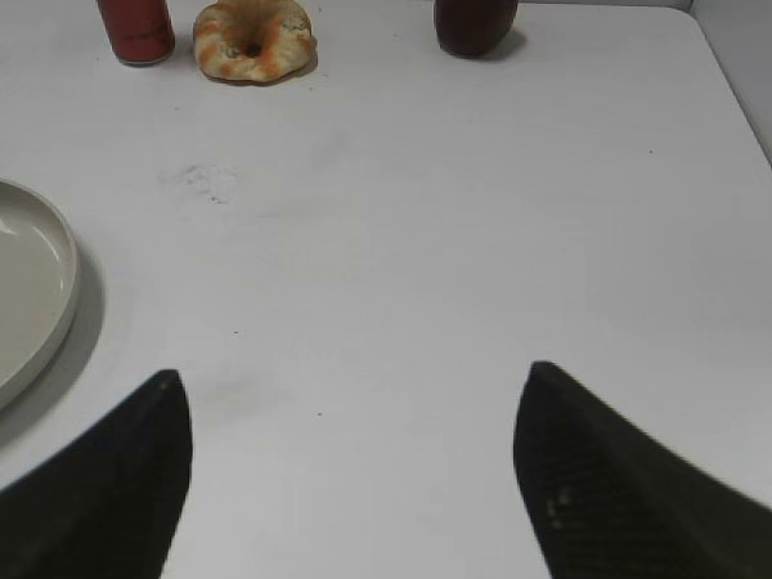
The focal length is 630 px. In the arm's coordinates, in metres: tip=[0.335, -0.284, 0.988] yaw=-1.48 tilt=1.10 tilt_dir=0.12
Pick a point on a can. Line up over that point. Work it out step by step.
Can: pixel (135, 27)
Spot straight below the gripper: below the picture
Gap right in the picture ≈ -0.163 m
Gap up in the picture ≈ 0.388 m
Picture right, in the arm's axes = (cos(yaw), sin(yaw)) = (cos(-1.48), sin(-1.48)) = (0.091, -0.996)
Picture up, in the arm's axes = (-sin(yaw), cos(yaw)) = (0.996, 0.091)
Move = gap right × picture right + gap up × picture up = -0.163 × (0.091, -0.996) + 0.388 × (0.996, 0.091) = (0.372, 0.198) m
Target = tip + move = (0.335, -0.284) + (0.372, 0.198) = (0.707, -0.086) m
Distance to move = √(0.372² + 0.198²) = 0.421 m
Lined up to begin with (within 0.02 m)? 0.421 ≥ 0.02, so no
